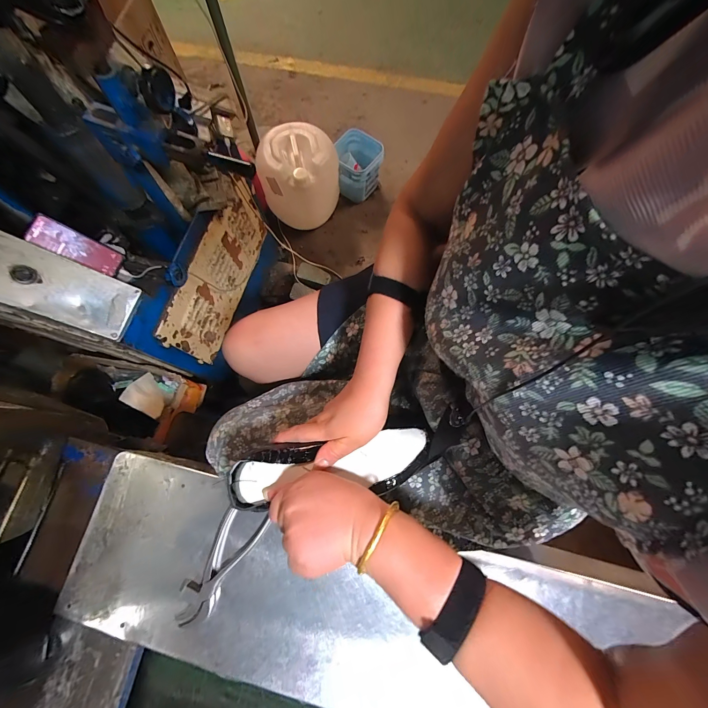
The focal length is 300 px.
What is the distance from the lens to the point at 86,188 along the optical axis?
712 mm

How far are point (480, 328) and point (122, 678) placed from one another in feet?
2.058

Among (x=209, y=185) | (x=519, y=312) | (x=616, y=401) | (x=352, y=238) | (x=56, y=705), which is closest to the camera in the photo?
(x=616, y=401)

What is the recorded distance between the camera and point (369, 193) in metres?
1.541

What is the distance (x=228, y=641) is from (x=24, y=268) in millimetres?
727

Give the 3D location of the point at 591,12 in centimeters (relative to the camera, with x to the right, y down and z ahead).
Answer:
(11.1, -16.0, 14.1)

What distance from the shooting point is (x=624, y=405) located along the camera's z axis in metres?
0.146

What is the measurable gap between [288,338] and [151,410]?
64.8 centimetres

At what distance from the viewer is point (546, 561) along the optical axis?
1.379ft

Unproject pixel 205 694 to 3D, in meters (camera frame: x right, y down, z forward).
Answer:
(-0.201, 0.459, 0.407)

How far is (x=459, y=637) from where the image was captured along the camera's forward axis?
22.2 cm

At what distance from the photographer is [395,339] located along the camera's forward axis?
344 mm

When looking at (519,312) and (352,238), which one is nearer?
(519,312)

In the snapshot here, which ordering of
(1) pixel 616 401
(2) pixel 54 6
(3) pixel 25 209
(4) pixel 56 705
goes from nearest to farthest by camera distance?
(1) pixel 616 401 → (2) pixel 54 6 → (4) pixel 56 705 → (3) pixel 25 209

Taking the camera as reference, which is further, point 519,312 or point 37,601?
point 37,601

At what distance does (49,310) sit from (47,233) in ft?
0.547

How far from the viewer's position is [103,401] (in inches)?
33.59

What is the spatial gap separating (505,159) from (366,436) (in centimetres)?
27.1

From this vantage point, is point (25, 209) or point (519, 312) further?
point (25, 209)

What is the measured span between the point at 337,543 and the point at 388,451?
11.9 cm

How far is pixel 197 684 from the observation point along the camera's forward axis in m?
0.410

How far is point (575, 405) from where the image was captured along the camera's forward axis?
0.166 m

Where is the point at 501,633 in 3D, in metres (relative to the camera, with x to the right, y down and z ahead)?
(0.106, 0.200, 0.216)
